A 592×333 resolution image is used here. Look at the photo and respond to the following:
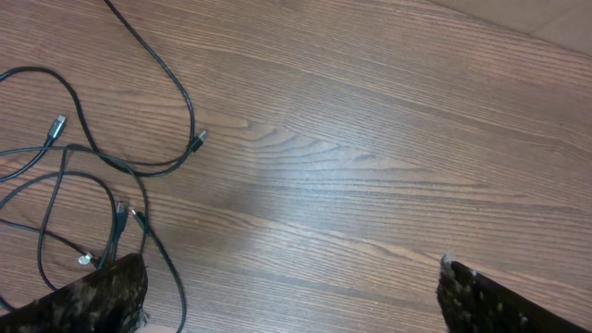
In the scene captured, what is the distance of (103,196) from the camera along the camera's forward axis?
37.7 cm

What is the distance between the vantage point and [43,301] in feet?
0.207

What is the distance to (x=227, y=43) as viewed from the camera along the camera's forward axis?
411 millimetres

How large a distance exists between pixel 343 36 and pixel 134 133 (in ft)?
1.043

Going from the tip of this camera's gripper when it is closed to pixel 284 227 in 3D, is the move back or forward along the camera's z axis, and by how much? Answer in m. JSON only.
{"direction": "forward", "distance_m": 0.313}

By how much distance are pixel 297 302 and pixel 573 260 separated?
0.445 meters

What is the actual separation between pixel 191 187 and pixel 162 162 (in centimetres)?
5.0

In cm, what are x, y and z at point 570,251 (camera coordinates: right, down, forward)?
(43.3, 13.3, 47.2)

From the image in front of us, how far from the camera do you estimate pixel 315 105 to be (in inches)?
16.69

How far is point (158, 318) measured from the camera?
0.379m

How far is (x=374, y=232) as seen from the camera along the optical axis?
1.399ft

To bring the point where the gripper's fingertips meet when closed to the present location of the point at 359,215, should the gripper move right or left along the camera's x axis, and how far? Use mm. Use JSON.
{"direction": "right", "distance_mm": 89}

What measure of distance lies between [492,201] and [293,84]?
34.9 cm

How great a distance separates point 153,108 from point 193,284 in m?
0.235

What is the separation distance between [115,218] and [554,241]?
25.34 inches

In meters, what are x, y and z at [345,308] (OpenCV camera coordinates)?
(0.067, 0.196, 0.415)

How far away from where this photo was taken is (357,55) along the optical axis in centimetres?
43.7

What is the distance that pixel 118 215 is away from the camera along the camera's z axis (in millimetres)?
376

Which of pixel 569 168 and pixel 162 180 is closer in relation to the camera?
pixel 162 180

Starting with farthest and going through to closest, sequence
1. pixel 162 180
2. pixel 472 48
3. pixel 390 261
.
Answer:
pixel 472 48 > pixel 390 261 > pixel 162 180

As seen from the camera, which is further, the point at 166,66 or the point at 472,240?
the point at 472,240

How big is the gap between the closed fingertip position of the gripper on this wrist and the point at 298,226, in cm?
32.0

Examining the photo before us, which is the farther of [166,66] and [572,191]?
[572,191]

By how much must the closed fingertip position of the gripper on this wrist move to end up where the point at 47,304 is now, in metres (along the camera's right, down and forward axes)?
(-0.051, -0.005, -0.033)

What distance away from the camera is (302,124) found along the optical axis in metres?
0.420

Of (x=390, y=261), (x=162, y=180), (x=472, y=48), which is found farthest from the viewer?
(x=472, y=48)

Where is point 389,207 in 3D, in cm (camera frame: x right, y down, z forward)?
(13.3, 5.8, 43.2)
